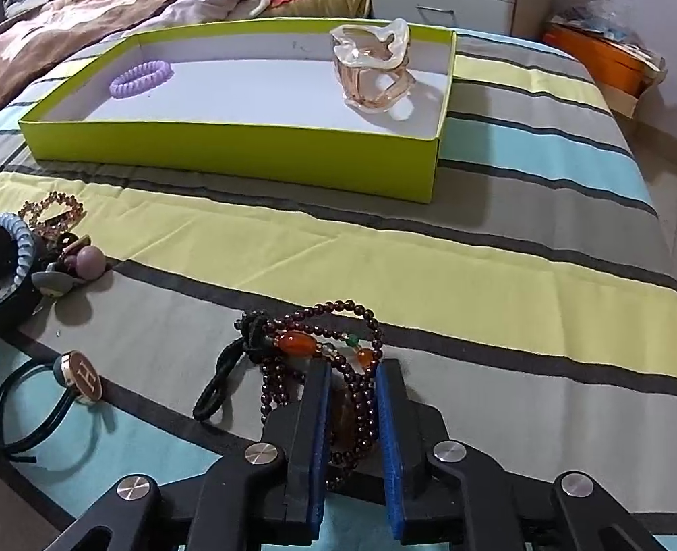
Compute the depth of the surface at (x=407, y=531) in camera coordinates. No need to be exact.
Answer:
Close to 6 cm.
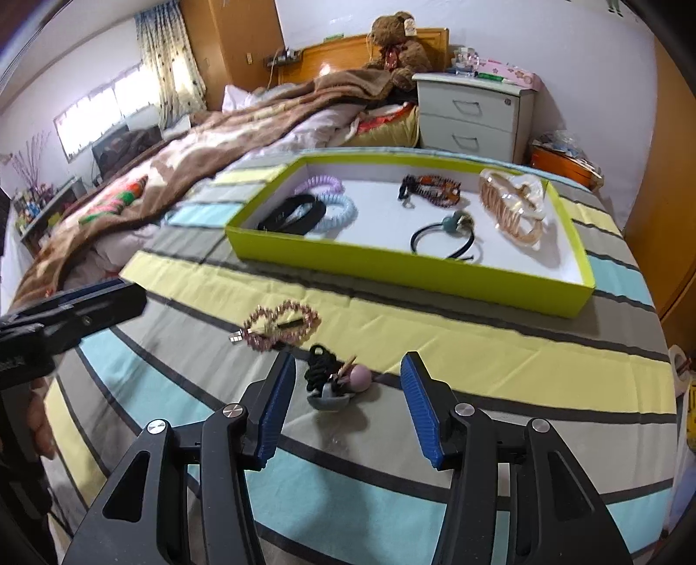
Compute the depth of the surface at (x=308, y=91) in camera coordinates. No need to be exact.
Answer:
Close to 103 cm.
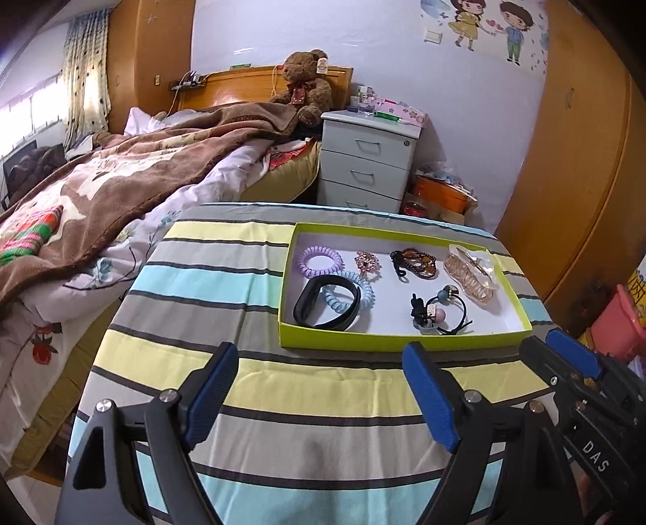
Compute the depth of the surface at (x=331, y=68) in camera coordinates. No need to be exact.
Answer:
Close to 100 cm.
